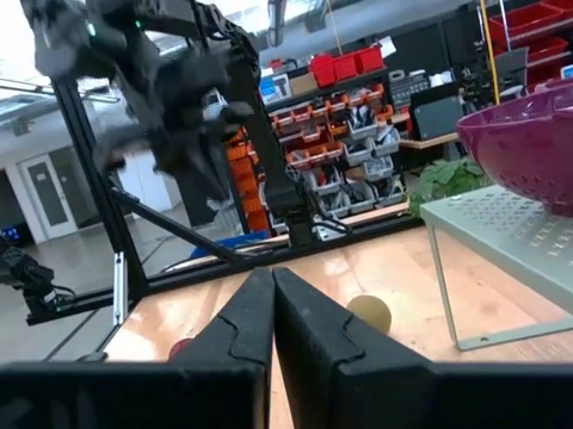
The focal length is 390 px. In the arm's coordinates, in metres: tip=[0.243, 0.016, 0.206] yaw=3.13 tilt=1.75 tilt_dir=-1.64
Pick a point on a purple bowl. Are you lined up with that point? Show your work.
Purple bowl: at (535, 138)
Going straight down, the gripper lands: below the image
Offset right in the image ~ 0.156 m
Offset up in the image ~ 0.103 m
Image right, in the arm's axes = (cos(yaw), sin(yaw)) = (cos(3.13), sin(3.13)) = (-1.000, 0.012)
Image up, in the arm's axes = (-sin(yaw), cos(yaw)) = (-0.012, -1.000)
Move = offset right * image right + offset up * image up = 0.156 * (-1.000, 0.012) + 0.103 * (-0.012, -1.000) = (-0.157, -0.101) m
Goal = tip + move = (0.243, 0.016) + (-0.157, -0.101) = (0.086, -0.085) m
Distance to move = sqrt((-0.157)**2 + (-0.101)**2) = 0.187 m
Lined up (within 0.02 m)? 0.187 >= 0.02, so no
